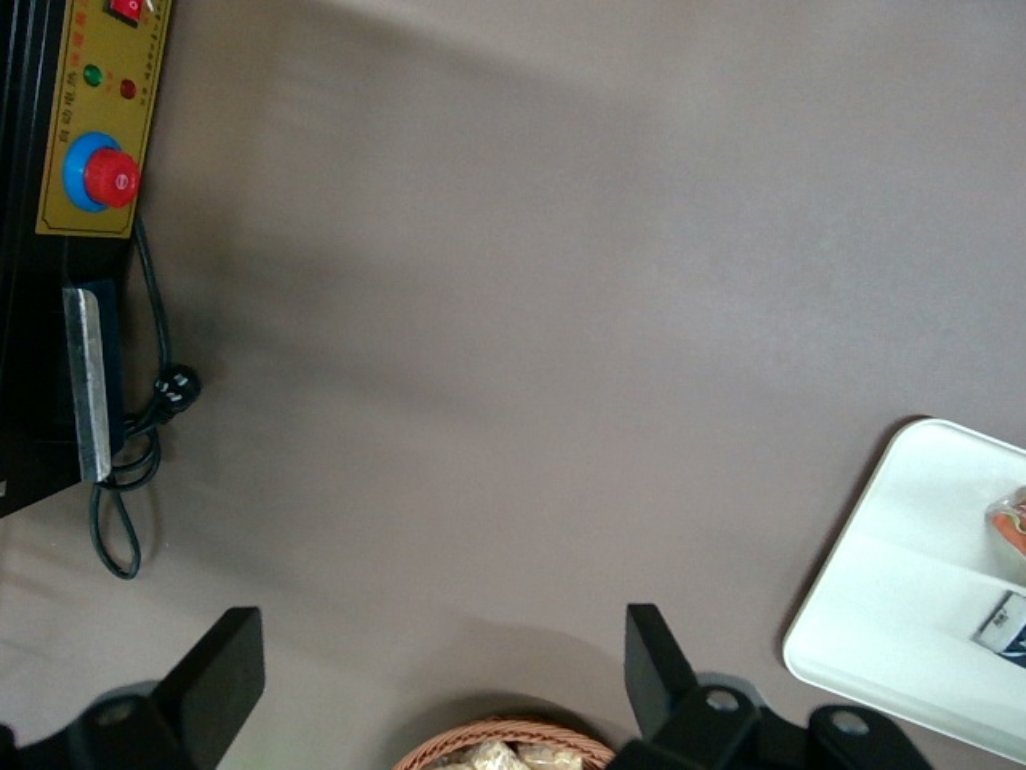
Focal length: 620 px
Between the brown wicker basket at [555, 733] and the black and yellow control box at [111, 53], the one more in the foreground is the black and yellow control box.
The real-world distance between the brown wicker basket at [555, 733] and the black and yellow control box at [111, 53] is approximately 0.63 m.
